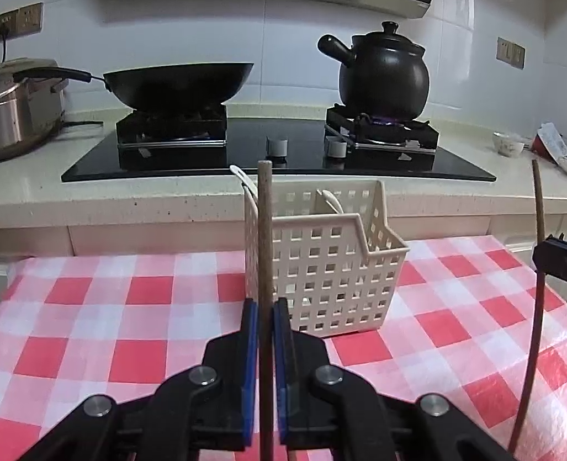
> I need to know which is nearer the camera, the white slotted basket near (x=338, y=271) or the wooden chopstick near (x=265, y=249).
wooden chopstick
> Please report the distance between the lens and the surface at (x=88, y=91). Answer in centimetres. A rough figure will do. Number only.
83
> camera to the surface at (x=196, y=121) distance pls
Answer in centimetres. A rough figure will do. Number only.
60
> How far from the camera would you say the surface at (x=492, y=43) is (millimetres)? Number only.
969
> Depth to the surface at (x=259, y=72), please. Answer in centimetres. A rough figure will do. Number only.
91
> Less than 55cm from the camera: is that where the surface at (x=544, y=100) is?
no
